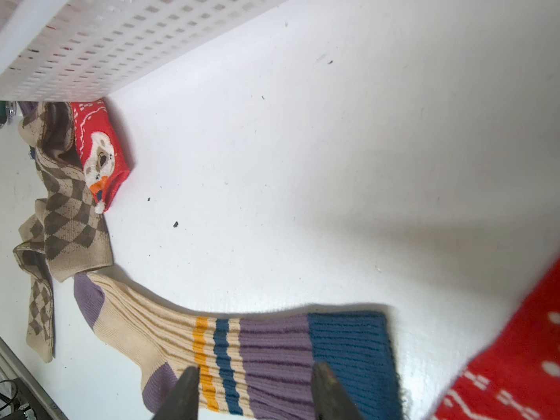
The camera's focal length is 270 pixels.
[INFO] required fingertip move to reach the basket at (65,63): Left 12.2 cm; up 10.4 cm; forward 14.0 cm.
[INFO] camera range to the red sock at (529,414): 10.2 cm.
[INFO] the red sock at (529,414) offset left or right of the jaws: Right 10.9 cm.
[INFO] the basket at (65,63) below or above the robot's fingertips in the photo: Above.
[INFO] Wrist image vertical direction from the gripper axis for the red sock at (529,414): Down.
